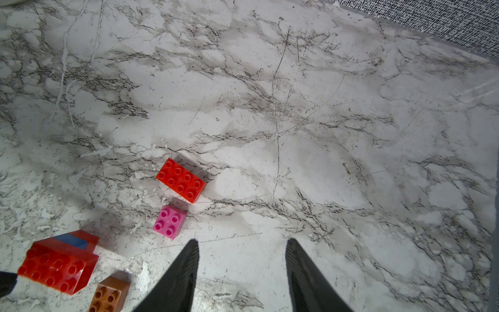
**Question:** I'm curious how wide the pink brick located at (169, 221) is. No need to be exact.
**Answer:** That'd be about 4 centimeters.

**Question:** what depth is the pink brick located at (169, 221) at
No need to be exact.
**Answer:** The depth is 24 centimeters.

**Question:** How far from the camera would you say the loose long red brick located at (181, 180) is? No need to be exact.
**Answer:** Somewhere near 25 centimeters.

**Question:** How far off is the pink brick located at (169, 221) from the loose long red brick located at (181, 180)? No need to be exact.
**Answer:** Close to 5 centimeters.

